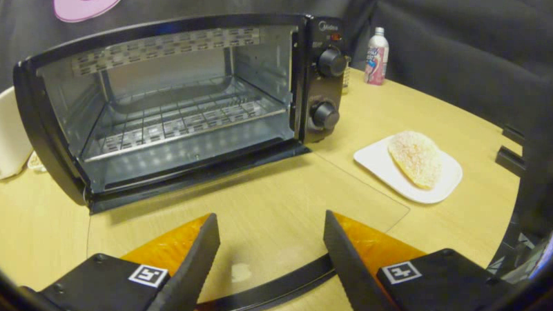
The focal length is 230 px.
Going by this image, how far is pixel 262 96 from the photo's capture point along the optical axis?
1.021 feet

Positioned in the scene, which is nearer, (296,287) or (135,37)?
(135,37)

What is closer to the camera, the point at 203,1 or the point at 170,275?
the point at 170,275

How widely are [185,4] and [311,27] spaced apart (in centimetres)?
51.9

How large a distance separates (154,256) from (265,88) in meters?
0.271

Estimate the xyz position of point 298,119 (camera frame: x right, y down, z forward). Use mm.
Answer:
(27, -50, 272)

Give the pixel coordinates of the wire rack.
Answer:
[188, 119]

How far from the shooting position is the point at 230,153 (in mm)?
252

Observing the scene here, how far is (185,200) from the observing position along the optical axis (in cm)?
24.3

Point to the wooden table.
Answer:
(29, 226)

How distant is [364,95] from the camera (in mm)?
548

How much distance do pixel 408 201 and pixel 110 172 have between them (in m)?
0.338

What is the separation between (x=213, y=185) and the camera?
268mm

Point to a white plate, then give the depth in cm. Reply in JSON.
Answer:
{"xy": [374, 158], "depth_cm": 29.8}

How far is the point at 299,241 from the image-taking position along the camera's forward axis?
197 mm

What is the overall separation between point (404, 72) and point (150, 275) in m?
1.101

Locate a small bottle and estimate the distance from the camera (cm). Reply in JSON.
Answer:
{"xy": [376, 56], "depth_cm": 54.4}

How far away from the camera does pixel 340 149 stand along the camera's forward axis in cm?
33.0

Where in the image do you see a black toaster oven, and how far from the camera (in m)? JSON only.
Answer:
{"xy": [312, 81], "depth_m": 0.239}

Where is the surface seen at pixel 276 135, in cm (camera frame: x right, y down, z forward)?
(0.0, -2.9, 28.8)

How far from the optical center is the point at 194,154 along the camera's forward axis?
0.807 ft
